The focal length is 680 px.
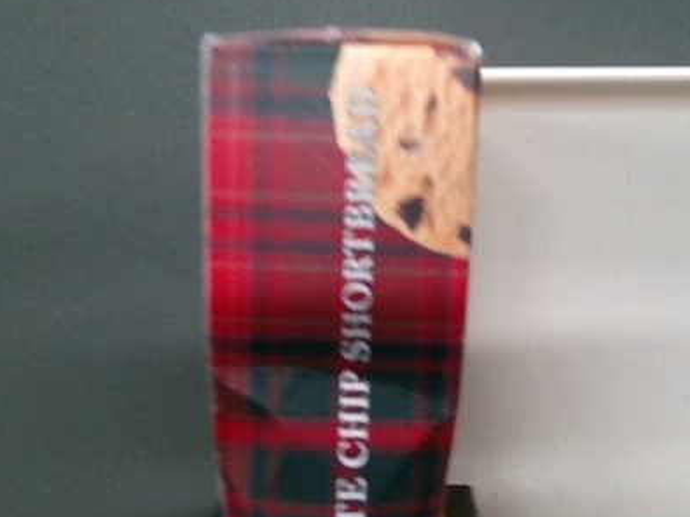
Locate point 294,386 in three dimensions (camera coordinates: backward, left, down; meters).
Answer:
(-0.111, 0.008, 0.021)

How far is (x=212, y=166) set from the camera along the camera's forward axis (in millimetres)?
108

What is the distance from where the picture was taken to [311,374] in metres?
0.11

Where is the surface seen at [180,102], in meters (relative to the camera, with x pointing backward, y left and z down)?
(-0.192, 0.045, -0.043)

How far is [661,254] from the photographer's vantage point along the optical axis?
0.19 m

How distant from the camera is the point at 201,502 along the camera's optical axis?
0.652 ft

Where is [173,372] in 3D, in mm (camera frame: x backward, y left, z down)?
(-198, 49, 33)

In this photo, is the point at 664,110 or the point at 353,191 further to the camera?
the point at 664,110

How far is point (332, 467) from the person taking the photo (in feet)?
0.37

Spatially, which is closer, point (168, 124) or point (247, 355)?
point (247, 355)

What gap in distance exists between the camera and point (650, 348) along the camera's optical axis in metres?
0.19

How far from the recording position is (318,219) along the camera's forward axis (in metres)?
0.11

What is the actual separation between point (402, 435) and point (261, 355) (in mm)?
27

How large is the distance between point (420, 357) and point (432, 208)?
24 mm

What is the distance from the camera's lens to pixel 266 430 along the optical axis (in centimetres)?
11.2

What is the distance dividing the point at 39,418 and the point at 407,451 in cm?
13.4

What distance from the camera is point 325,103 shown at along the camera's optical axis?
106mm

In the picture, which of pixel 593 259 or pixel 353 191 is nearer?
pixel 353 191

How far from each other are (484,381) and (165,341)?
0.09 m

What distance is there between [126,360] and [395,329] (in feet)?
0.38

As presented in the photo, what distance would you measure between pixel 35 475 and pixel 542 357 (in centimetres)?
15.2
